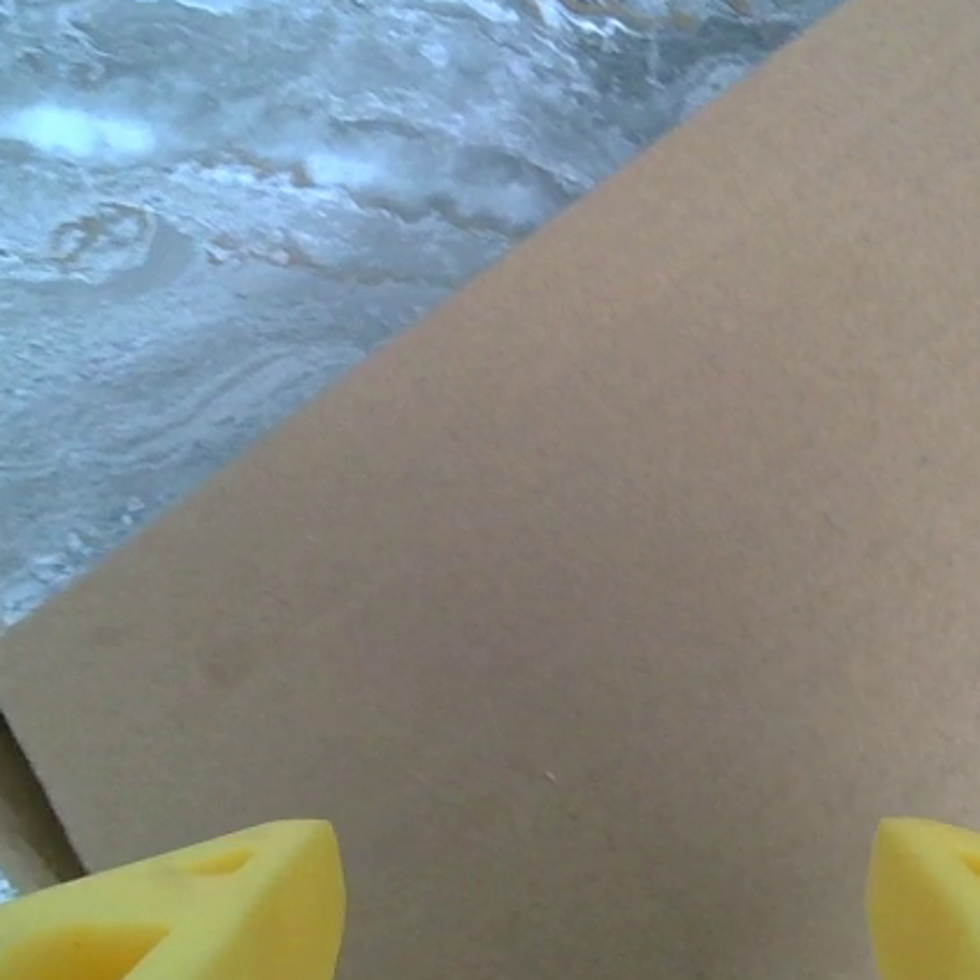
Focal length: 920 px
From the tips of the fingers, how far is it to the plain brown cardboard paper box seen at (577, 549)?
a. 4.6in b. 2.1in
b. 2.1in
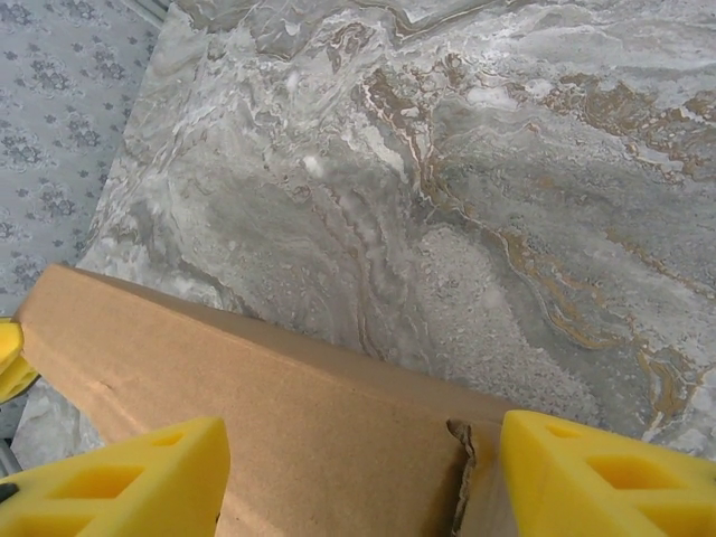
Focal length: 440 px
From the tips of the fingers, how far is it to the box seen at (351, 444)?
0.5in.
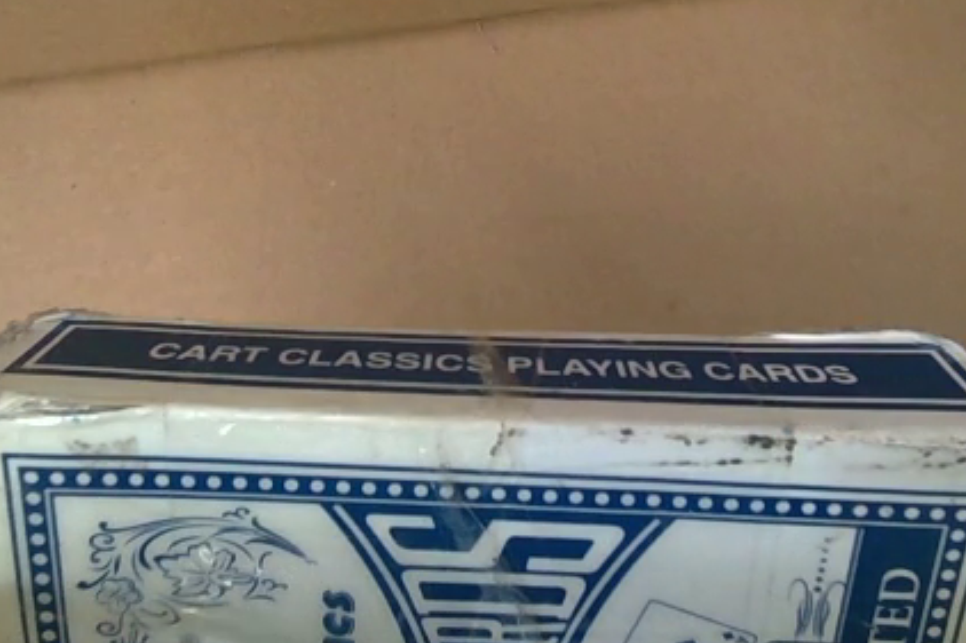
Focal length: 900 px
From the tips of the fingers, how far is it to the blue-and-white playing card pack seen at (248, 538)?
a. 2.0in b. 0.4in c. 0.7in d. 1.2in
d. 1.2in
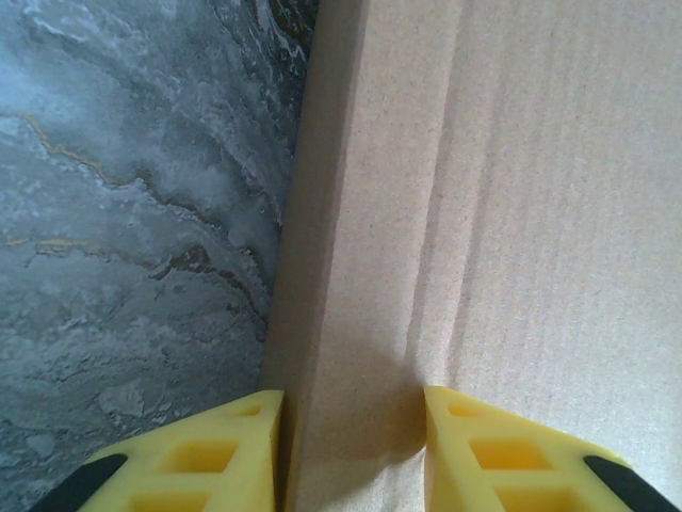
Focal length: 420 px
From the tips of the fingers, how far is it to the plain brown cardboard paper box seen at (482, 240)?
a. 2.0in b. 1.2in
a. 2.0in
